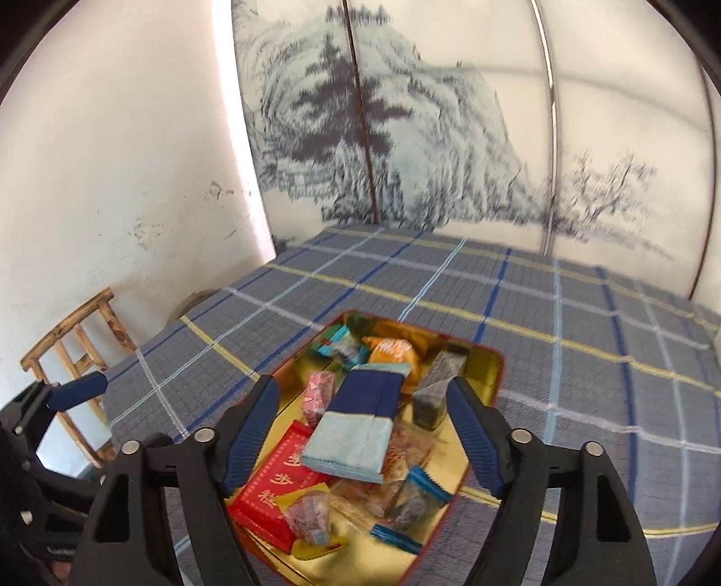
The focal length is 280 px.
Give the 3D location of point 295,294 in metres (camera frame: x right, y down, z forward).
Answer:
(-0.109, -0.019, 0.450)

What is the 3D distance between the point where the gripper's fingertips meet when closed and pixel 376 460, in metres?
0.07

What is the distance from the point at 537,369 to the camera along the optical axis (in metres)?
0.26

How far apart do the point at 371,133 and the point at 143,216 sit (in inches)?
30.72

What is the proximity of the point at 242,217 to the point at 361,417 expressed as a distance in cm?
105.5

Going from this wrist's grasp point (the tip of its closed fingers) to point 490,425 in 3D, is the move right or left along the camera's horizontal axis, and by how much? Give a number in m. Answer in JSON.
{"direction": "right", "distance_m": 0.041}

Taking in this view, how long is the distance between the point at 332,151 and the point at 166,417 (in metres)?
0.78

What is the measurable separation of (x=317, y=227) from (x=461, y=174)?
51.9 cm

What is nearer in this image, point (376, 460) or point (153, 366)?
point (376, 460)

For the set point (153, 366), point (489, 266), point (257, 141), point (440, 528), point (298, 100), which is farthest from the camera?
point (257, 141)

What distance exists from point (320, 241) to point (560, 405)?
0.59m

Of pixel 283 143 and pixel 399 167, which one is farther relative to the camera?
pixel 283 143

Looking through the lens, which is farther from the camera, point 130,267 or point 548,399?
point 130,267

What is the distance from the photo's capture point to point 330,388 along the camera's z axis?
23.9 cm

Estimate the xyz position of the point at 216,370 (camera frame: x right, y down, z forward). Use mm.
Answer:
(-186, 82, 314)

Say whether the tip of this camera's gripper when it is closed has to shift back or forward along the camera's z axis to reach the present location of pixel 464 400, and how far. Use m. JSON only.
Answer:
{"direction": "back", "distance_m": 0.036}

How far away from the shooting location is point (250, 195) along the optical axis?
99.8 cm

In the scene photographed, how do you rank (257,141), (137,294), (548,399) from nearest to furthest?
(548,399), (137,294), (257,141)

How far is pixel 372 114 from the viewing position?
2.020 feet

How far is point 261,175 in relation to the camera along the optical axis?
91.1cm

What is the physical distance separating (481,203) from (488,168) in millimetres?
95

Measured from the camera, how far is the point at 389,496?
0.16 meters

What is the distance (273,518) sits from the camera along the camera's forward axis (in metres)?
0.15

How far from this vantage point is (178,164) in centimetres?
73.2

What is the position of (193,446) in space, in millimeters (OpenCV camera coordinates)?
(-51, 42, 65)

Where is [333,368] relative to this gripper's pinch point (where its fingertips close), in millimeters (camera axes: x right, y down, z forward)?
(-31, 31, 162)

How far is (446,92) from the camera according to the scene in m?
0.50
